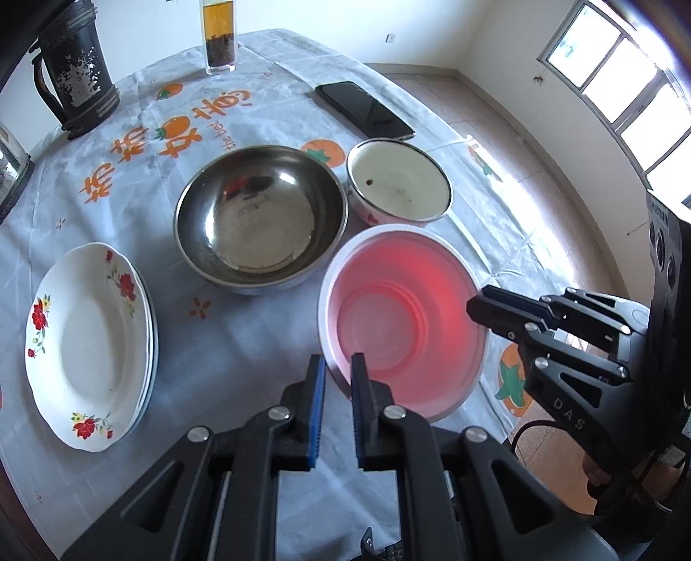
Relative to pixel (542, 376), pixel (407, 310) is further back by 101 millimeters.
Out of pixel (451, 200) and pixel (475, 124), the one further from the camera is pixel (475, 124).
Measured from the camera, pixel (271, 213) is 206 millimeters away.
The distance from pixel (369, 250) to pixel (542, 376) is 119 millimeters.
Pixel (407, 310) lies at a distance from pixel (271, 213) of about 134 millimeters.
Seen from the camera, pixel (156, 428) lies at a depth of 159 millimeters.
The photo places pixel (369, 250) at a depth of 158 millimeters.
